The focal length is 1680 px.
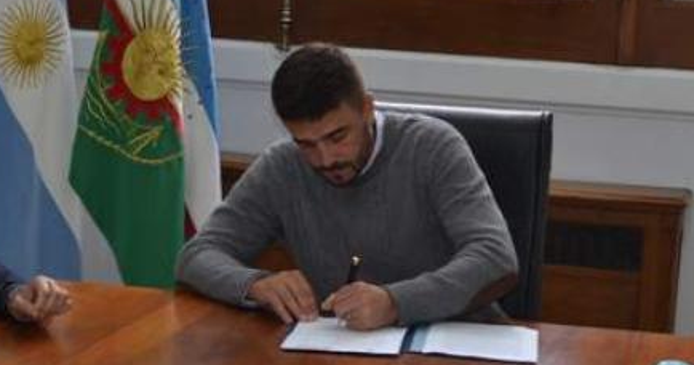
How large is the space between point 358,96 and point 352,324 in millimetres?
493

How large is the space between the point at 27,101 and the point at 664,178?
1812 millimetres

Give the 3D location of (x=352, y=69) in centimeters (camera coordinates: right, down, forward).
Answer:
(1, -22, 321)

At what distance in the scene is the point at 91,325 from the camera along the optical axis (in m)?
2.92

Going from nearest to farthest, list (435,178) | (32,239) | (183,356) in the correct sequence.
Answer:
(183,356)
(435,178)
(32,239)

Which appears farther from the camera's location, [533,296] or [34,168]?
[34,168]

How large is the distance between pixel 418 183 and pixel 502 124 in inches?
9.1

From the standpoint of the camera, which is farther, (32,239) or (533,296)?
(32,239)

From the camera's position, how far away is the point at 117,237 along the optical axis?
4.58 m

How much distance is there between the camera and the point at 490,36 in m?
4.95

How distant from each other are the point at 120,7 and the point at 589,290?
59.1 inches

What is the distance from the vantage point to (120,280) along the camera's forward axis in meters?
4.65

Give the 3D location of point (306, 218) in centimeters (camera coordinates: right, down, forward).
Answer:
(-8, 7, 335)

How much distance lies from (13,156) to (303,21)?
3.41 ft

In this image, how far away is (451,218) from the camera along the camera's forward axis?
325 cm

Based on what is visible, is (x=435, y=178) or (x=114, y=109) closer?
(x=435, y=178)

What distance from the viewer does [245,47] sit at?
16.5 feet

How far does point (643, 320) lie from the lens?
15.1ft

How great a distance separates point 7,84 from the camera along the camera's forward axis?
4503 mm

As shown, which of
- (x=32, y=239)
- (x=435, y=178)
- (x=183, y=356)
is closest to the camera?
(x=183, y=356)

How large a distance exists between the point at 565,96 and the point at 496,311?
1.71 m

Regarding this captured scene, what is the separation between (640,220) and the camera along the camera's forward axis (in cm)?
462

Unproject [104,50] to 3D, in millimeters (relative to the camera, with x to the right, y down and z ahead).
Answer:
(-660, -359, 4535)
